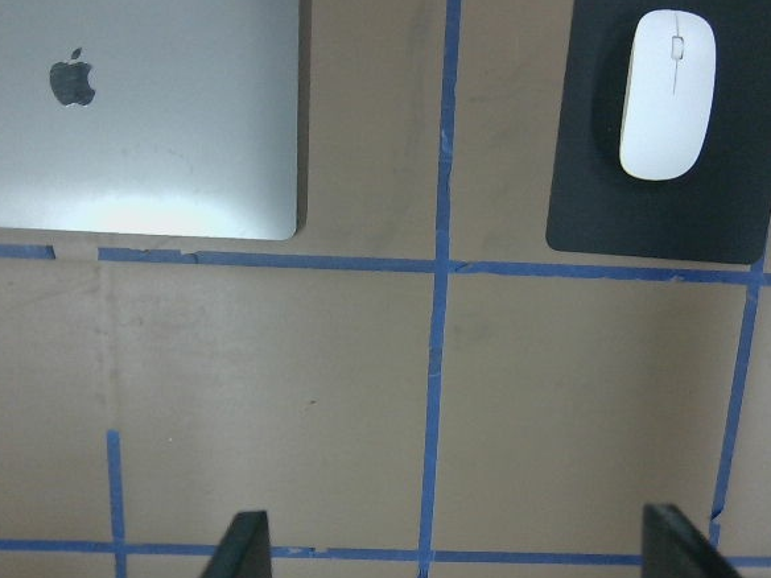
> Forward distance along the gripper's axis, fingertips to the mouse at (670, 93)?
273mm from the fingertips.
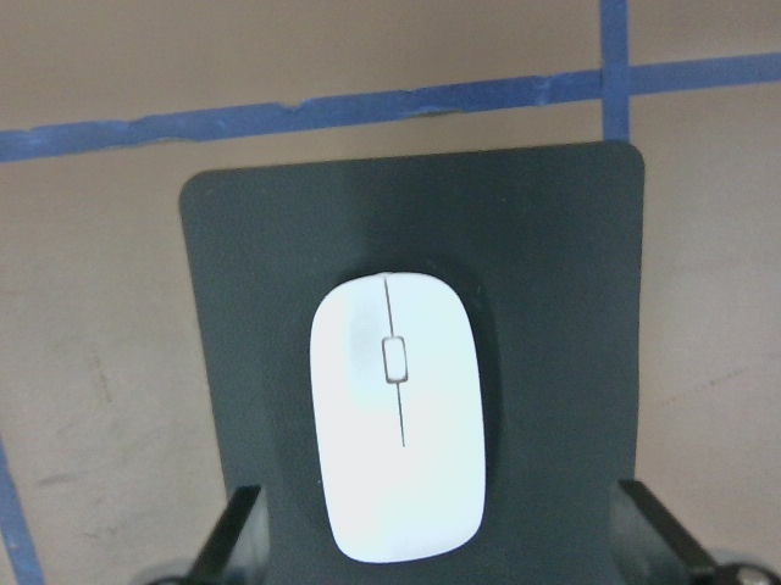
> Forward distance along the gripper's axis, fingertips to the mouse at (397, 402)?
34mm from the fingertips.
